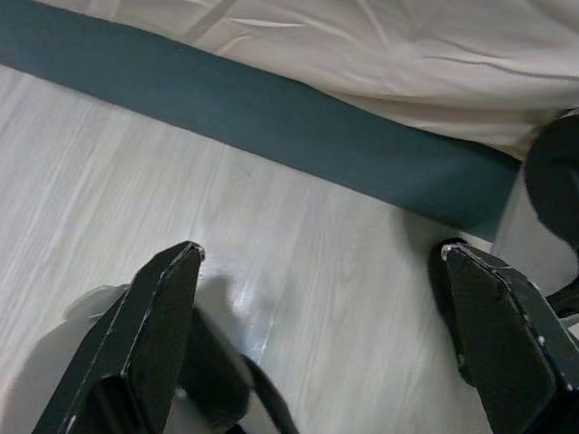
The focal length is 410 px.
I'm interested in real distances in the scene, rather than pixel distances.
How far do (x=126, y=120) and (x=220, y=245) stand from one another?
21.2 centimetres

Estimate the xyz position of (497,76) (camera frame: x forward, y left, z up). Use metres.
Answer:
(0.256, -0.133, 0.090)

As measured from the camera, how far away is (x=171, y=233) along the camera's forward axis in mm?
520

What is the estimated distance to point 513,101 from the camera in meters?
0.267

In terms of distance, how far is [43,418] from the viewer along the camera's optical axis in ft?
0.206

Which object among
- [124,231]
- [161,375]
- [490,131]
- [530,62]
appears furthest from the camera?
[124,231]

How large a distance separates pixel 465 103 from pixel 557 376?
25.2 centimetres

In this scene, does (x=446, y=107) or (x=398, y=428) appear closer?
(x=446, y=107)

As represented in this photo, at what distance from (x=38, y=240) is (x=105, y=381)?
1.658 feet

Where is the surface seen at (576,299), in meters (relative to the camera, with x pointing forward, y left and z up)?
(0.313, -0.224, -0.064)

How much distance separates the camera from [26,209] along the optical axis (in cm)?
50.0

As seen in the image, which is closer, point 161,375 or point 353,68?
point 161,375

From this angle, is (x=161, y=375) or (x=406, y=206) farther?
(x=406, y=206)

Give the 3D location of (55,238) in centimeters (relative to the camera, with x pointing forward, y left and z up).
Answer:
(49.5, 28.2, -2.5)

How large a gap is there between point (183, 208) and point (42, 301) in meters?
0.192

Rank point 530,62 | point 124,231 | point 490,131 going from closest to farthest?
point 530,62, point 490,131, point 124,231

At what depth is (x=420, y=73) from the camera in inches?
10.72

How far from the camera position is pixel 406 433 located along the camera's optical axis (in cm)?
53.2

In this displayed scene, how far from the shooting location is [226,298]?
522mm

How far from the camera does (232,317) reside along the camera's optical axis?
1.709ft

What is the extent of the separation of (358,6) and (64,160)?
434mm

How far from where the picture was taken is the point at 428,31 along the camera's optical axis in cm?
24.9

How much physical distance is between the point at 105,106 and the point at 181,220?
0.620ft
